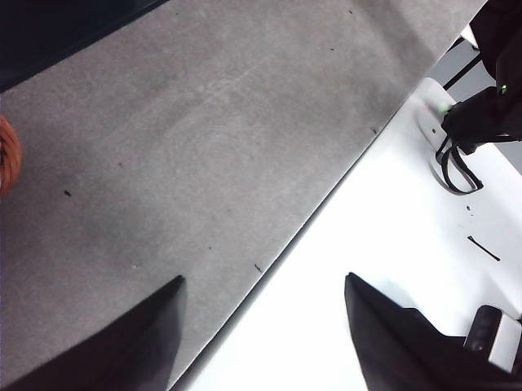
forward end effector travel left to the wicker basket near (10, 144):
10.1 cm.
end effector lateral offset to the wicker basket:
14.6 cm left.
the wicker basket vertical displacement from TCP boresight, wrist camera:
2.5 cm up.
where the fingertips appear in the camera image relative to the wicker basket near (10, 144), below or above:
Below.
